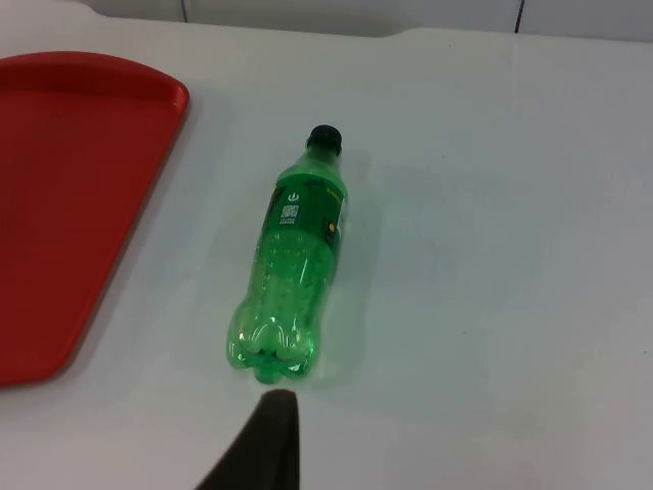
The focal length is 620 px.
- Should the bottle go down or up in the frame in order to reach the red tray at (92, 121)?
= up
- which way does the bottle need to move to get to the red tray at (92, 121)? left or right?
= left
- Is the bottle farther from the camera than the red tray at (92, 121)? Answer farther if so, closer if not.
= closer
